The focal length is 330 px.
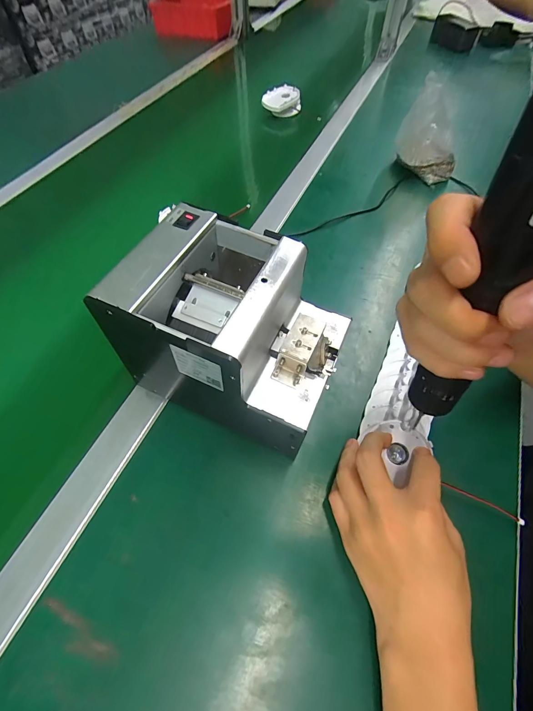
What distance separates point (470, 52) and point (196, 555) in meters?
1.47

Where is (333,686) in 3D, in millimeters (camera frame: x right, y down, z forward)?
(47, 234, 234)

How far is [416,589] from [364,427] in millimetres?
139

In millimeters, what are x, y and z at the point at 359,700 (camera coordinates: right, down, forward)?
(65, 238, 229)

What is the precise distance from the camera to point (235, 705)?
231 millimetres

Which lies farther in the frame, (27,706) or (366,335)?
(366,335)

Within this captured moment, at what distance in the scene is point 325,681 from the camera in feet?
0.78

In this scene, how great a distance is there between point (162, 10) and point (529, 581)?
1.57m

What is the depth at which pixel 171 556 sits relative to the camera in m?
0.28

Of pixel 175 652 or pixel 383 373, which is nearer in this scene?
pixel 175 652

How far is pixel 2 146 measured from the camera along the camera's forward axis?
1.50m

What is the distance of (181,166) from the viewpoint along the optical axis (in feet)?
4.66

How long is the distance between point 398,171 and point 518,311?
55.6 centimetres

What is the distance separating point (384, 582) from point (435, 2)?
2.04 metres

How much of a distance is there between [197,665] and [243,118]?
1643 mm

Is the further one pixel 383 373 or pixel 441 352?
pixel 383 373

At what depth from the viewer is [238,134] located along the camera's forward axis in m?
1.42

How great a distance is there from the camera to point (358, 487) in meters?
0.26

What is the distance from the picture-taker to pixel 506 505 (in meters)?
0.29

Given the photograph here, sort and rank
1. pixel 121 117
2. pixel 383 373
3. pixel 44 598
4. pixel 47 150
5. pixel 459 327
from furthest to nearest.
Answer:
pixel 47 150, pixel 121 117, pixel 383 373, pixel 44 598, pixel 459 327

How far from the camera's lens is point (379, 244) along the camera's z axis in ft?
1.59

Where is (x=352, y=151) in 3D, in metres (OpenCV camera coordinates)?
(0.150, -0.355, 0.578)

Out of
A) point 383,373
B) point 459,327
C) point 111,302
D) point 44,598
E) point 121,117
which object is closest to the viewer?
point 459,327
